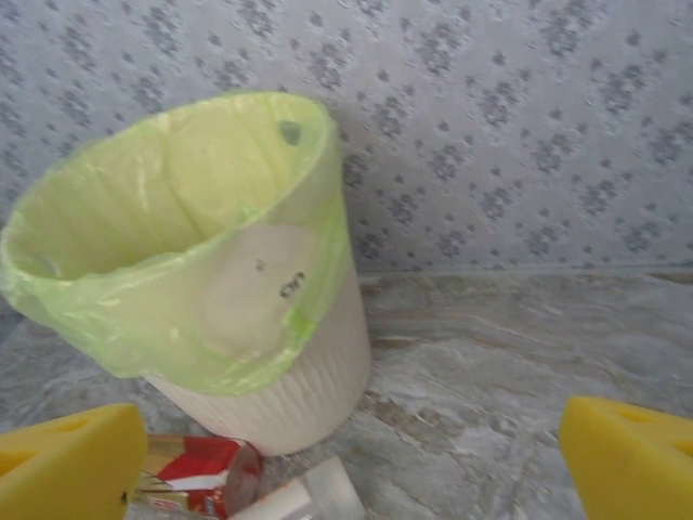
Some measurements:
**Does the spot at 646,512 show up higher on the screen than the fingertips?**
No.

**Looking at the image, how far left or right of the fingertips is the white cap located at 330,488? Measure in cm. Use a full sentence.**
Centering the tool tip on the white cap located at 330,488 calls for a sideways translation of 1.6 centimeters to the left.

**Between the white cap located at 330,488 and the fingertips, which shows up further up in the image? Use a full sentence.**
In the image, the fingertips appear further up.

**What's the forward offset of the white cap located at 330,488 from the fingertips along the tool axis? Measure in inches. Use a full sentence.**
Along the gripper's pointing direction, the white cap located at 330,488 lies ahead of the fingertips by 7.1 inches.

